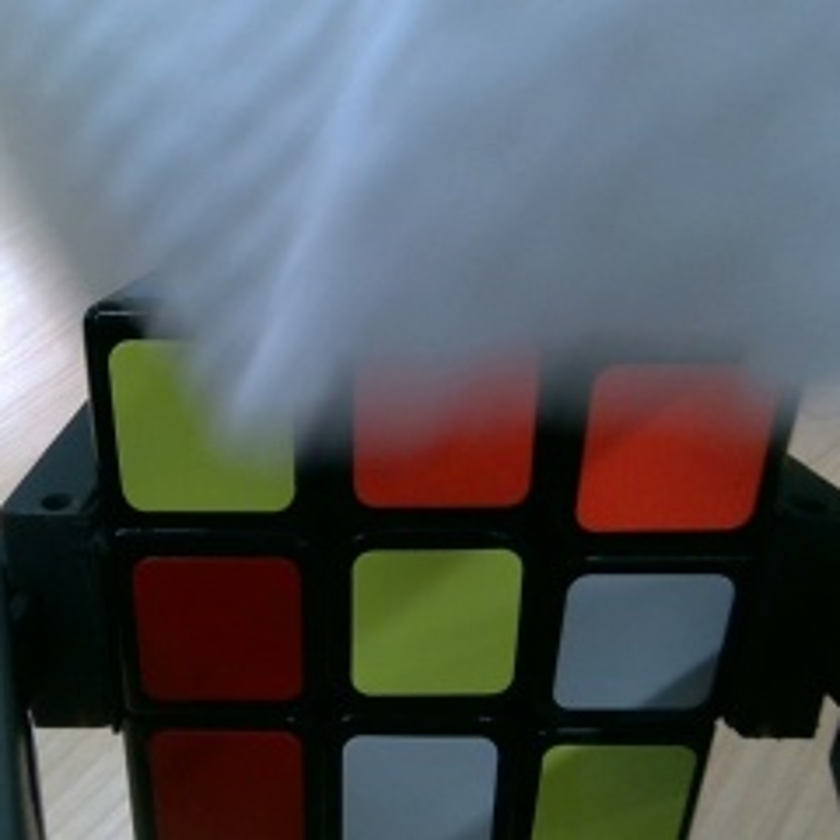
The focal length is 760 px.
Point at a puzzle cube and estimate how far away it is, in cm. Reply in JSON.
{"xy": [432, 593], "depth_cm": 7.2}
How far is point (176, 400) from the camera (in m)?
0.070
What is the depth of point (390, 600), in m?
0.073
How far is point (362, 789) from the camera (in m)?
0.078
